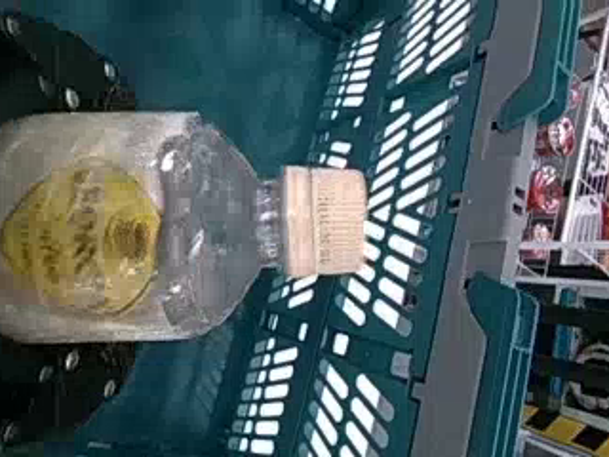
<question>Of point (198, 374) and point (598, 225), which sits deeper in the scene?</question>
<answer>Point (598, 225)</answer>
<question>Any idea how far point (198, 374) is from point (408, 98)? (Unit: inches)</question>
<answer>10.8 in</answer>
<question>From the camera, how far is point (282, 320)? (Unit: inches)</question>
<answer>12.9 in</answer>
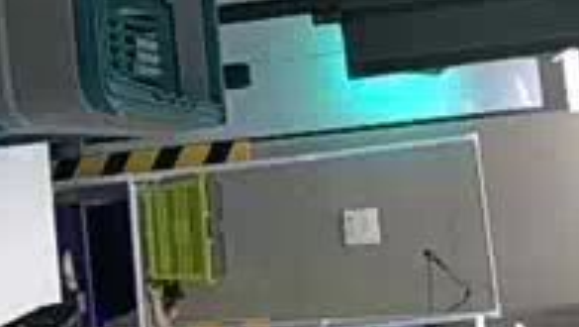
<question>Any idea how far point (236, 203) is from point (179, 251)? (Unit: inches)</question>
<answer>14.7 in</answer>
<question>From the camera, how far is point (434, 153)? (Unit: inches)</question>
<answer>91.0 in</answer>
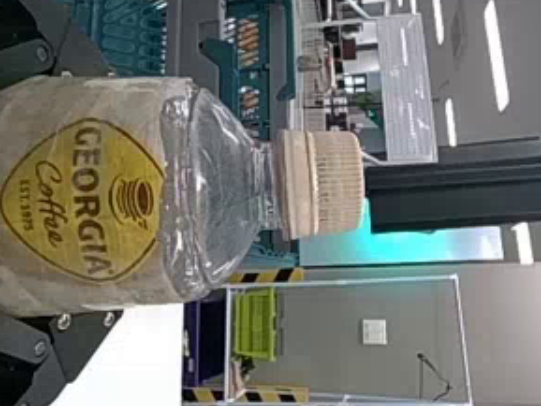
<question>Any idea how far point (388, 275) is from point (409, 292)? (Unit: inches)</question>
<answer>5.5 in</answer>
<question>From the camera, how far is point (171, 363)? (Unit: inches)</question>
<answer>28.2 in</answer>
